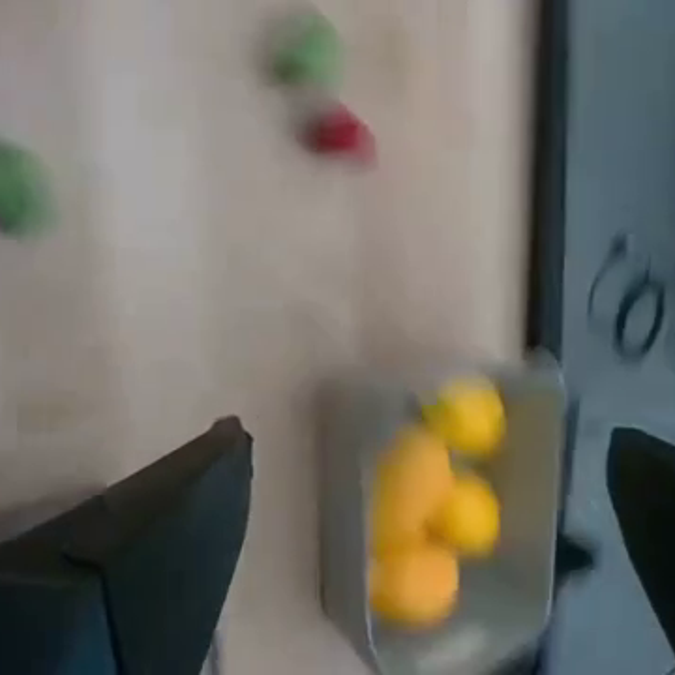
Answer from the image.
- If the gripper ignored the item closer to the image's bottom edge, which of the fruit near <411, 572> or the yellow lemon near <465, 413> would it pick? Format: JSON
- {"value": "the yellow lemon"}
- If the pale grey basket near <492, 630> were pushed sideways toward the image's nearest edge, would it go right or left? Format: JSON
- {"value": "right"}
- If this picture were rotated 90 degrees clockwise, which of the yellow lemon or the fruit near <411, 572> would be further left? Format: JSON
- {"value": "the fruit"}
